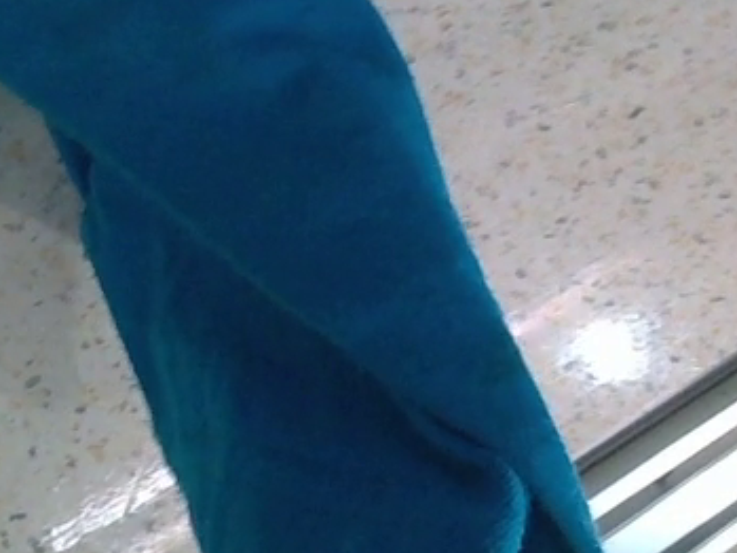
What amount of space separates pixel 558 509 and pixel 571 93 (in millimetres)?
186

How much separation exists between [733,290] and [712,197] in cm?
3.6

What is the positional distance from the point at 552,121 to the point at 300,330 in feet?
0.522

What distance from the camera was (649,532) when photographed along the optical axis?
29.1 centimetres

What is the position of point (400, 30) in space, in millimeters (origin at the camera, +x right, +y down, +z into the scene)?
(10, -69, 239)

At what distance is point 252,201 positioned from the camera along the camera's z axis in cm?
13.8

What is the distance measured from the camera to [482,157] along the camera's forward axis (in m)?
0.251

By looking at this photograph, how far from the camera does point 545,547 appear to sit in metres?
0.096

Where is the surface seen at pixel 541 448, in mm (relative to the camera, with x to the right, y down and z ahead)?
(21, 21, 97)

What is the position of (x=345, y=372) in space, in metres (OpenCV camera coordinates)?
(-0.003, 0.013, 0.115)

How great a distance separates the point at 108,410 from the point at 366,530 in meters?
0.152

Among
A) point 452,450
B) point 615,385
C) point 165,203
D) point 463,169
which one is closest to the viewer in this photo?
point 452,450

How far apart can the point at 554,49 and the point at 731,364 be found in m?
0.133

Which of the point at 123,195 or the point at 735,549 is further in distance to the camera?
the point at 735,549

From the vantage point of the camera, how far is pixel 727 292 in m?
0.284

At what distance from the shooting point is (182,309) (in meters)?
0.141

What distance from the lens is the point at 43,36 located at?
0.180m

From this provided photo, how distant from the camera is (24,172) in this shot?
22.0cm

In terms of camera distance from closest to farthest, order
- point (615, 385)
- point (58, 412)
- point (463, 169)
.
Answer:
point (58, 412)
point (463, 169)
point (615, 385)

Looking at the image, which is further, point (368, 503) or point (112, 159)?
point (112, 159)

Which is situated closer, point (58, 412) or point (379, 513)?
point (379, 513)

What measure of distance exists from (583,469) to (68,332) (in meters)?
0.171

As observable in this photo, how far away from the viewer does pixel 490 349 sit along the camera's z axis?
0.103m
